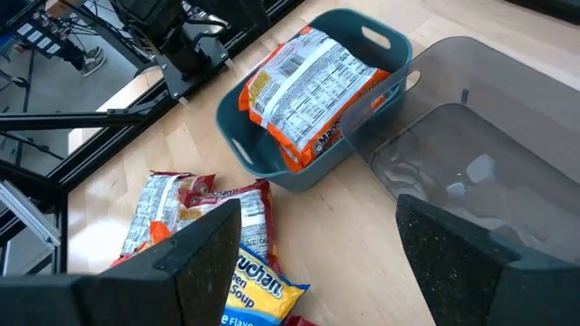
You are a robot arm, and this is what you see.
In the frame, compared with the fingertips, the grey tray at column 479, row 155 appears higher.
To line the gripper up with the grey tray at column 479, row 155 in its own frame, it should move 17.3 cm to the right and 3.6 cm down.
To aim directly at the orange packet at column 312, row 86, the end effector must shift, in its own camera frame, up.
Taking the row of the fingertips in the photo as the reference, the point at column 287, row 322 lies below it.
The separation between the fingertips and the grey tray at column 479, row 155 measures 24.6 cm.
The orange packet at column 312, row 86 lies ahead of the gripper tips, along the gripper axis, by 21.6 cm.
